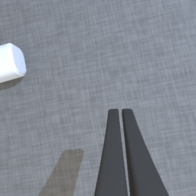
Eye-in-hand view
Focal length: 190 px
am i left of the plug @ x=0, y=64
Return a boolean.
false

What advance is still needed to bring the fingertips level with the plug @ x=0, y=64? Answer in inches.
2.6

